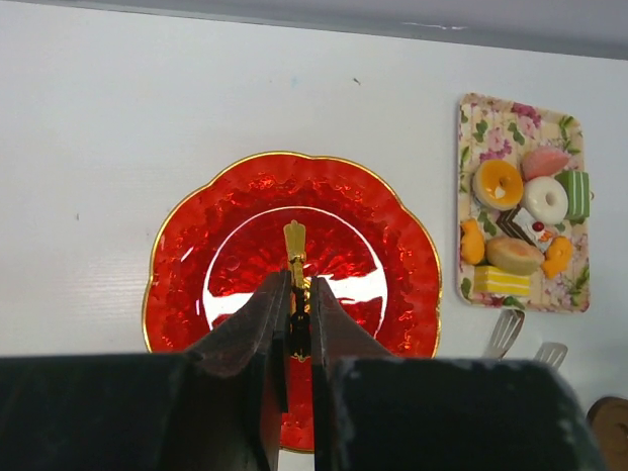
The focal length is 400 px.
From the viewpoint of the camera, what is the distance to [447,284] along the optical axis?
1.669 feet

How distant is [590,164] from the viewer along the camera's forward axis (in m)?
0.603

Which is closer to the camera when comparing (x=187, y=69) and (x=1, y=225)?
(x=1, y=225)

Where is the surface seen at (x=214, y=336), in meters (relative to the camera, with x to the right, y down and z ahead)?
(-0.022, 0.022, 0.087)

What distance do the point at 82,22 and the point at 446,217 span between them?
0.498 m

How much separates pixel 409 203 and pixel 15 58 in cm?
47.8

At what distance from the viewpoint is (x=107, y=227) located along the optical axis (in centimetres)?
42.3

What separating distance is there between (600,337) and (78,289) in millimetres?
677

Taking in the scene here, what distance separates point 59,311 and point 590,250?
2.274ft

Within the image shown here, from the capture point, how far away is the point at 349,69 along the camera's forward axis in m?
0.526

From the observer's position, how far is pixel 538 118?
23.12 inches

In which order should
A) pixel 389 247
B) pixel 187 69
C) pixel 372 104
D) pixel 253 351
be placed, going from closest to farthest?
pixel 253 351 < pixel 389 247 < pixel 187 69 < pixel 372 104

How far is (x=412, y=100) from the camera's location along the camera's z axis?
54.2 cm

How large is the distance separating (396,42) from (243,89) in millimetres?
233

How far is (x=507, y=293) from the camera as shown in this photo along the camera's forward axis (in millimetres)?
498

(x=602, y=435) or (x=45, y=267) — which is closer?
(x=602, y=435)

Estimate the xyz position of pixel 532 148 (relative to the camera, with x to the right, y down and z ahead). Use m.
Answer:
(0.321, -0.129, 0.575)

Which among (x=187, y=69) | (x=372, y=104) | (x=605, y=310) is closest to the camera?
(x=187, y=69)

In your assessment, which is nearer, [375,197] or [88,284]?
[375,197]

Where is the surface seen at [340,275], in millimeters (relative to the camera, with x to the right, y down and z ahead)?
(14, 21, 208)

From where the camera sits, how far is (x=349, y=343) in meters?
0.083

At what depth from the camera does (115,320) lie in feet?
1.349

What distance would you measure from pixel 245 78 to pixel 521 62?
0.427m
